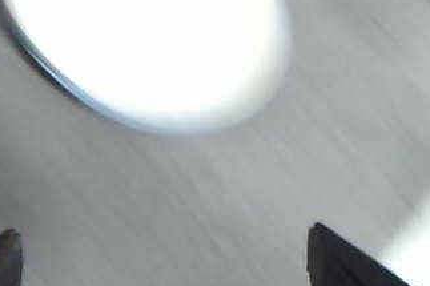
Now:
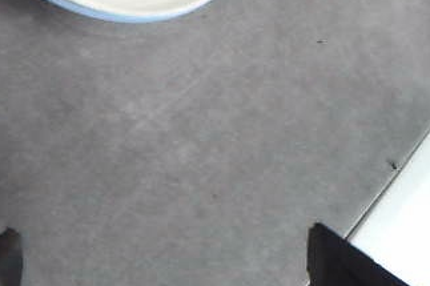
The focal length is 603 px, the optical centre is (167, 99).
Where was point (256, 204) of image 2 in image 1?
[277, 248]
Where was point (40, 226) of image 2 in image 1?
[70, 268]
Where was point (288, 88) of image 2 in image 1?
[310, 134]
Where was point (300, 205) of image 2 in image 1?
hidden
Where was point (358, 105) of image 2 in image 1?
[380, 151]
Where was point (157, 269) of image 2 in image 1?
out of view
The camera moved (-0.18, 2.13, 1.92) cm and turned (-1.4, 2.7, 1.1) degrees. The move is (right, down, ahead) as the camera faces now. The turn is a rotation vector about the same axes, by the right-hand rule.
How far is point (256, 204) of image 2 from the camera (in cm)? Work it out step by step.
In image 1: (277, 248)
Lens distortion: small
Corrected for the turn = (277, 248) rotated by (1.4, -2.7, -1.1) degrees = (250, 230)
Disparity in y = 230 - 204 = 26 px
Pixels from centre = 230 - 99 = 131 px
Depth = (focal length * move down - pixels from centre * move ahead) / disparity = (603 * 2.13 - 131 * 1.92) / 26 = (1284.39 - 251.52) / 26 = 1032.87 / 26 = 39.7 cm
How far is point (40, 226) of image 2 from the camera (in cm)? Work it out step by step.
In image 1: (70, 268)
Lens distortion: small
Corrected for the turn = (70, 268) rotated by (1.4, -2.7, -1.1) degrees = (44, 256)
Disparity in y = 256 - 226 = 30 px
Pixels from centre = 256 - 99 = 157 px
Depth = (focal length * move down - pixels from centre * move ahead) / disparity = (603 * 2.13 - 157 * 1.92) / 30 = (1284.39 - 301.44) / 30 = 982.95 / 30 = 32.8 cm
